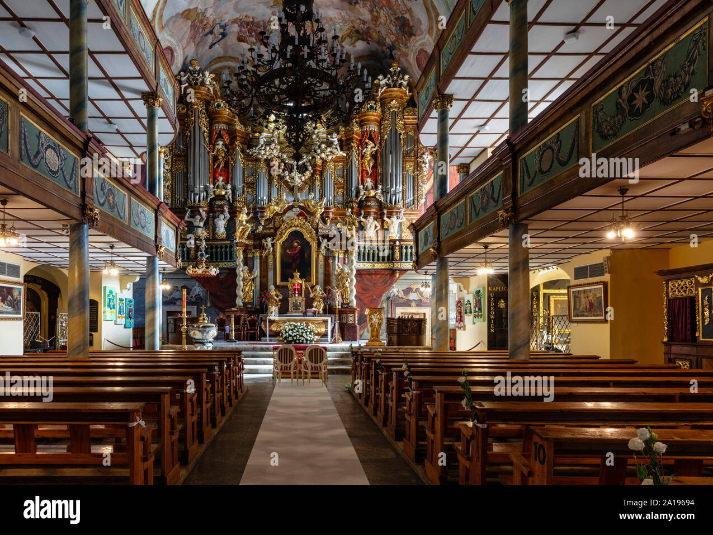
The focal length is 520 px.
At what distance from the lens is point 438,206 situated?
1209 centimetres

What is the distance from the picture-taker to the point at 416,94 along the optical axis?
48.8 ft

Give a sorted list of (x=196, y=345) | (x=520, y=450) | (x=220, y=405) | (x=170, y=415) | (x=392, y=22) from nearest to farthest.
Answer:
(x=520, y=450) < (x=170, y=415) < (x=220, y=405) < (x=196, y=345) < (x=392, y=22)

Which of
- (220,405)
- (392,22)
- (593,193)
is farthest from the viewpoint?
(392,22)

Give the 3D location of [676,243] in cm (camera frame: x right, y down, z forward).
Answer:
(613, -47, 999)

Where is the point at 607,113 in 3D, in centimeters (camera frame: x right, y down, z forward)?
(250, -153, 520)

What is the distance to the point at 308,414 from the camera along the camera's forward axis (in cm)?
841

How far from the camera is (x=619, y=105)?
499cm

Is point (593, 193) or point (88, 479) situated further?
point (593, 193)

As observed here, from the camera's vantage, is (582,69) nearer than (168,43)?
Yes

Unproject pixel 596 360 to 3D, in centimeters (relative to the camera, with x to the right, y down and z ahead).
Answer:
(383, 148, 833)

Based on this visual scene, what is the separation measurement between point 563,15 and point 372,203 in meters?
12.2

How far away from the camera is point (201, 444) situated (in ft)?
20.9

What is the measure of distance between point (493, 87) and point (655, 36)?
712 cm

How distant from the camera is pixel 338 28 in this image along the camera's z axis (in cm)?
2002

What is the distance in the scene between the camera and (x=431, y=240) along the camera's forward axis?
42.4 ft

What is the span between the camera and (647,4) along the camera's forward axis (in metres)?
7.98

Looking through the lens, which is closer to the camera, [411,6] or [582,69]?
[582,69]

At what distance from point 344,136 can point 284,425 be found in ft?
50.9

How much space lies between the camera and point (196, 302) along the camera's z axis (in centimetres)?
2069

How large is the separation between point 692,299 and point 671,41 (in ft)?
21.2

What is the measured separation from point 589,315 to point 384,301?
10.1 metres

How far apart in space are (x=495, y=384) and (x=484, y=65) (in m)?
7.23
